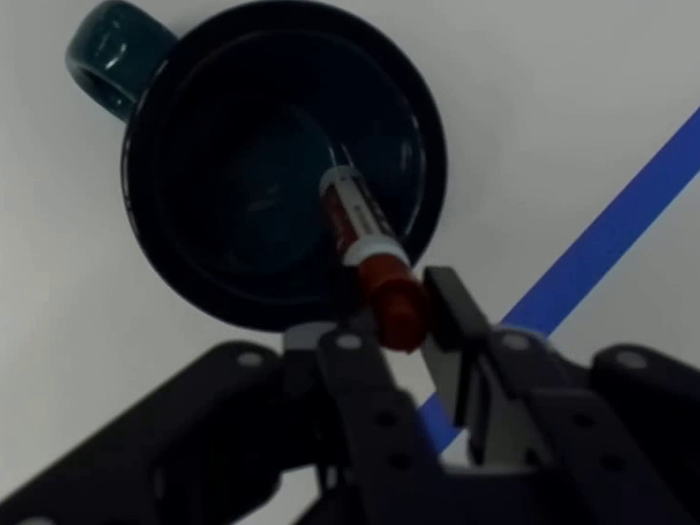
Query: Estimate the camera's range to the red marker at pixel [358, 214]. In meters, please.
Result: roughly 0.20 meters
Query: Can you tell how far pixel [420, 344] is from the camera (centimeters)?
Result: roughly 16 centimeters
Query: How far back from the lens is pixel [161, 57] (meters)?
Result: roughly 0.20 meters
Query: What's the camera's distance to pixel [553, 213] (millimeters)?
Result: roughly 345 millimeters
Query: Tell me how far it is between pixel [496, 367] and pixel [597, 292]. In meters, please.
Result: roughly 0.25 meters
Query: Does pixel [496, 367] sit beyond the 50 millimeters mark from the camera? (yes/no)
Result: yes
